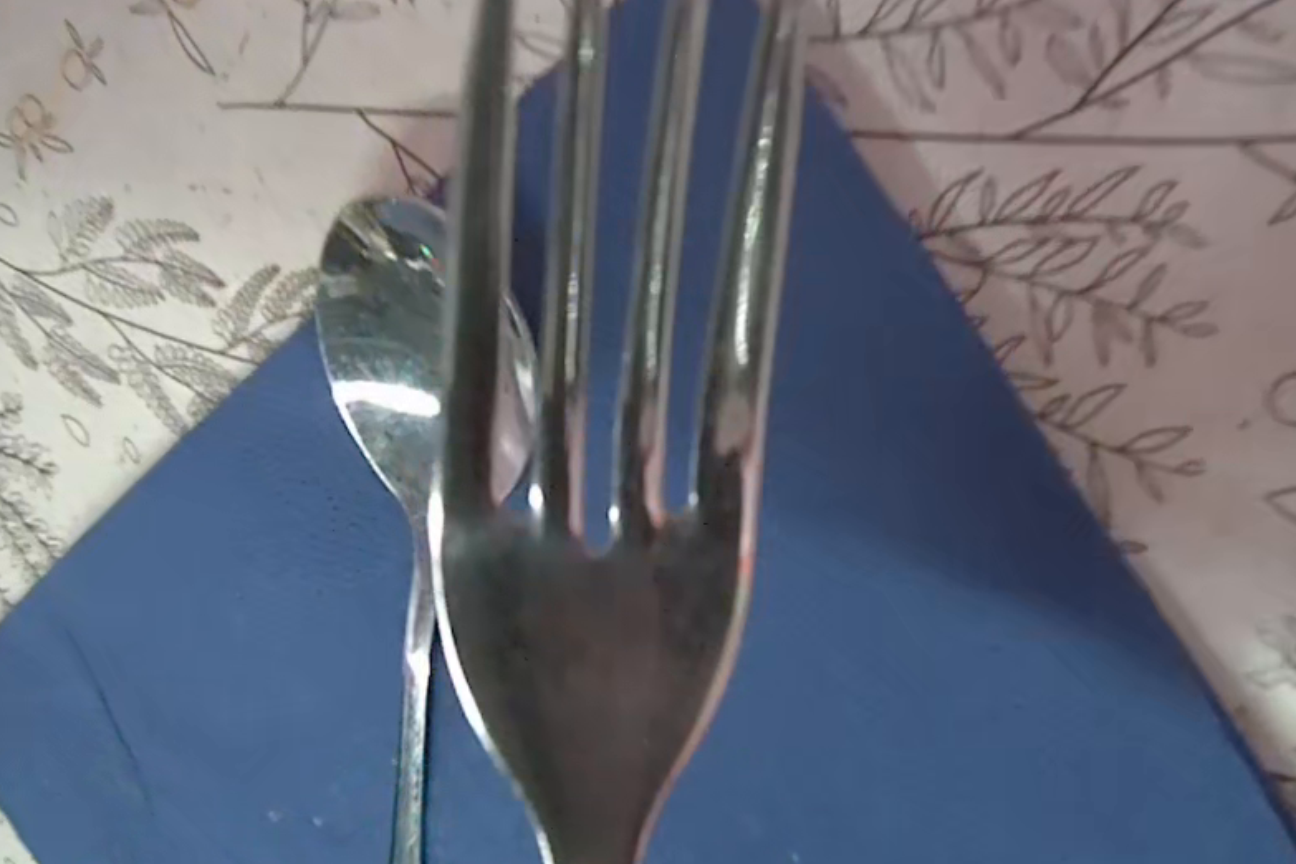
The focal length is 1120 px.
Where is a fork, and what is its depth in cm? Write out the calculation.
Location: (590, 634)
Edge pixels: (449, 647), (726, 678)
Span in pixels = sqrt((726 - 449)^2 + (678 - 647)^2) = 279 px
Actual span: about 2.1 cm
Depth = focal length * actual span / span in pixels = 1120 * 2.1 / 279 = 8.4 cm
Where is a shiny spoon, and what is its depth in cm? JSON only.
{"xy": [379, 262], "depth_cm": 14.7}
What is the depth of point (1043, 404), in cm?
12.6
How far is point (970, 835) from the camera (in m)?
0.137
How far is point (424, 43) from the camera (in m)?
0.151
